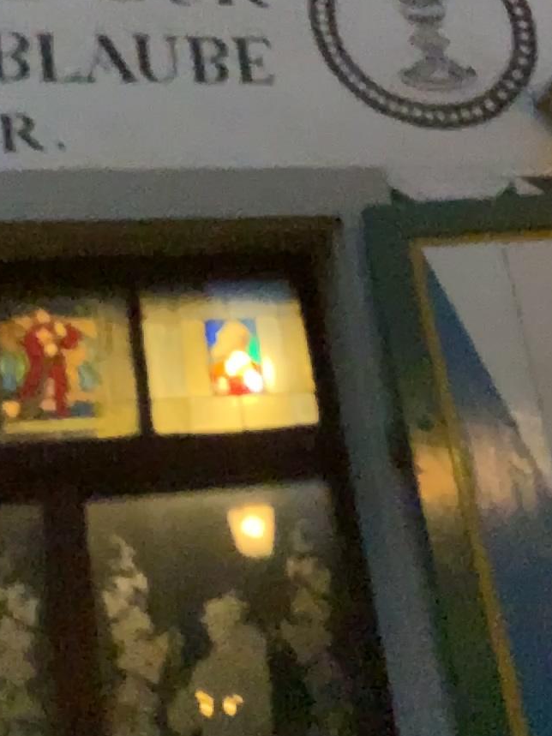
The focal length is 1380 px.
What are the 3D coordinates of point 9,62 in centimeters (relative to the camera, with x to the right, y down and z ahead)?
(-70, -80, 353)

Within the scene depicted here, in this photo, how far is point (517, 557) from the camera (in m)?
3.39

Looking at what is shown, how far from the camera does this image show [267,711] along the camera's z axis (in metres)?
3.44

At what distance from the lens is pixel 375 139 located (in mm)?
3759

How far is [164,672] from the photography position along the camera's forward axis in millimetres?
3395

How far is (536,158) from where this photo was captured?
3867 mm

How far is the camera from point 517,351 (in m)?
3.55

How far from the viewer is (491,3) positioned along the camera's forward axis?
13.2 feet

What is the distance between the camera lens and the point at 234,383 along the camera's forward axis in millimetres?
3677

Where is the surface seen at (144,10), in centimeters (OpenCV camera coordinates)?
(-36, -98, 369)

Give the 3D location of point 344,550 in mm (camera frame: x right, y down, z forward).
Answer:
(171, 462, 3610)

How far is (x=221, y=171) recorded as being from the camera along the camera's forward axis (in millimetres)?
3582
